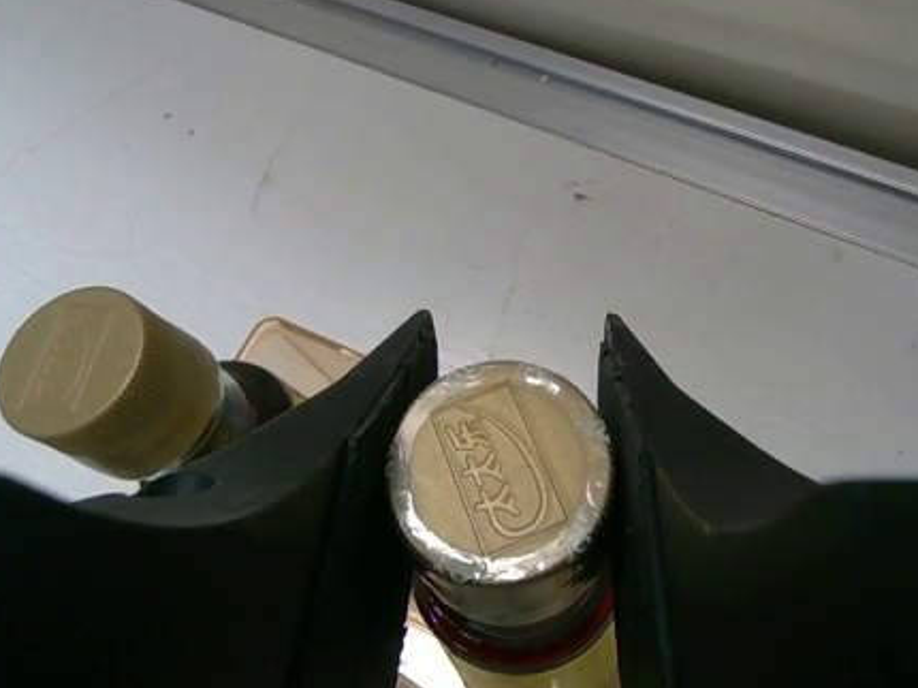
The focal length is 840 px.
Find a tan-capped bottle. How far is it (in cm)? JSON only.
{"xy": [95, 381], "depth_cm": 13.8}
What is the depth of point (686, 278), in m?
0.30
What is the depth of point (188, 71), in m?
0.39
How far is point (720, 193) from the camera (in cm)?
32.3
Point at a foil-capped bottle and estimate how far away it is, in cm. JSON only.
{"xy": [504, 492], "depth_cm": 10.0}
